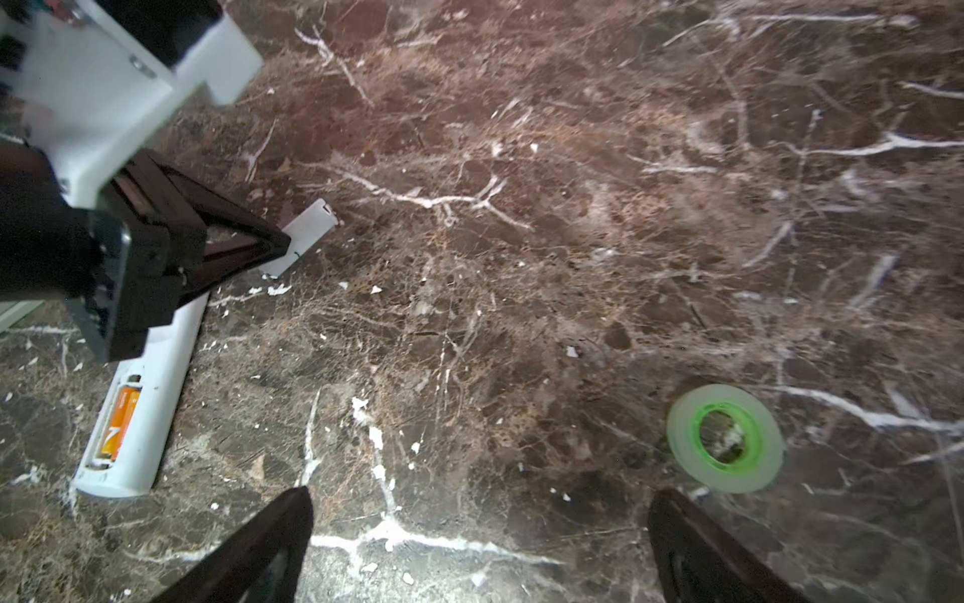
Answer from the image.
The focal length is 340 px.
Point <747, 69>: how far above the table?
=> About 0.0 cm.
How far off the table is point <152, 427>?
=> About 1.5 cm.
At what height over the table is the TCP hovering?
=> About 11.7 cm.
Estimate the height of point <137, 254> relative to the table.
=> About 13.2 cm.
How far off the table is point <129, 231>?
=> About 13.7 cm.
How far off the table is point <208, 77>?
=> About 14.2 cm.
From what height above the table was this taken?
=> About 22.0 cm.
